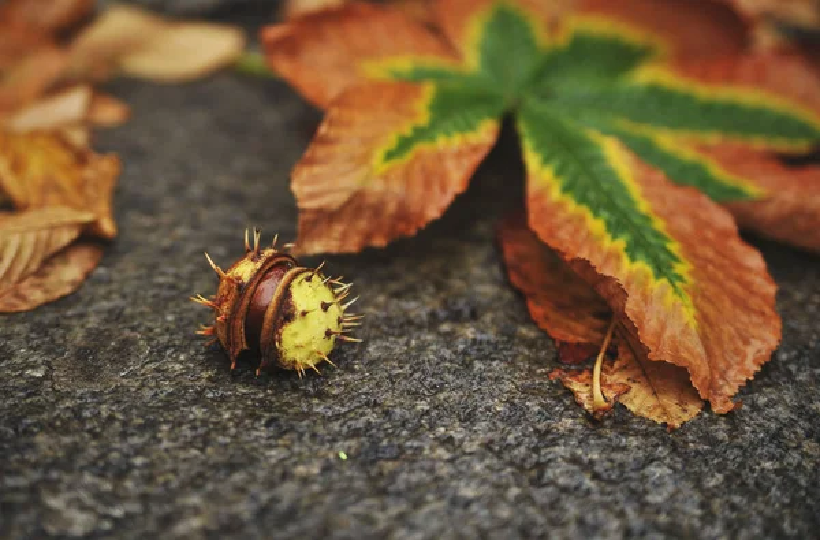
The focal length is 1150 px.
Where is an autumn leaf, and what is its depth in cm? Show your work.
Position in the image: (589, 330)
Endpoints: (499, 226), (677, 425)
Size in the image = √((677 − 499)² + (425 − 226)²) = 267 px
True size ≈ 9.0 cm
Distance = focal length × true size / size in the image = 1150 × 9.0 / 267 = 38.8 cm
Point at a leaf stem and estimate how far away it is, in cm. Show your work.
Position in the image: (597, 372)
Endpoints: (595, 410), (612, 317)
Size in the image = √((612 − 595)² + (410 − 317)²) = 95 px
True size ≈ 2.9 cm
Distance = focal length × true size / size in the image = 1150 × 2.9 / 95 = 35.1 cm
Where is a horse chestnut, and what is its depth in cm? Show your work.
Position in the image: (278, 309)
Endpoints: (192, 297), (358, 339)
Size in the image = √((358 − 192)² + (339 − 297)²) = 171 px
True size ≈ 5.2 cm
Distance = focal length × true size / size in the image = 1150 × 5.2 / 171 = 35.0 cm
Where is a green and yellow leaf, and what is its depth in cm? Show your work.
Position in the image: (652, 252)
Endpoints: (521, 115), (759, 367)
Size in the image = √((759 − 521)² + (367 − 115)²) = 347 px
True size ≈ 11.3 cm
Distance = focal length × true size / size in the image = 1150 × 11.3 / 347 = 37.4 cm
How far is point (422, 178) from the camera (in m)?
0.391
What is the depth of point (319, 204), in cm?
37.9
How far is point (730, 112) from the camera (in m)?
0.454
